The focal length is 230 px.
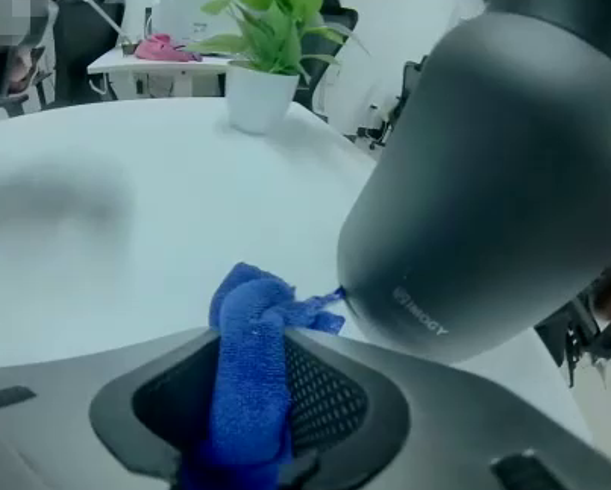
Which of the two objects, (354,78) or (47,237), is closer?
(47,237)

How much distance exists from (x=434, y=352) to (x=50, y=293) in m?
0.216

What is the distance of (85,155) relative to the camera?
0.158m

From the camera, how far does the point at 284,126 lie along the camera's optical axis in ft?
1.010

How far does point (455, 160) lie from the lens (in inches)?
3.00

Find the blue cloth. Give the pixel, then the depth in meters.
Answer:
(249, 404), 0.085 meters

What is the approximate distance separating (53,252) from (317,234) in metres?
0.197

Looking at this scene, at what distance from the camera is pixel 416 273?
0.329 feet

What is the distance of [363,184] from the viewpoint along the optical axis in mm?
258

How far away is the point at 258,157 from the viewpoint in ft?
0.780

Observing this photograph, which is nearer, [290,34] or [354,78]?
[290,34]

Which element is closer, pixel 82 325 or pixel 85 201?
pixel 82 325

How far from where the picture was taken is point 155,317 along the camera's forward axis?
10.6 cm

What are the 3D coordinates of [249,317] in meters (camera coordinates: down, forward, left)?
(0.034, 0.102, 0.025)

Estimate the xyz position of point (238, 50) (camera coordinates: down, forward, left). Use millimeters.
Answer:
(-234, 210, 72)

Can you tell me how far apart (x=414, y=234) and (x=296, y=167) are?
6.88 inches

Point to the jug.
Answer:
(517,135)

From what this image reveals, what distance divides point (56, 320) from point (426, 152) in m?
0.202

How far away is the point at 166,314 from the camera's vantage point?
110 millimetres
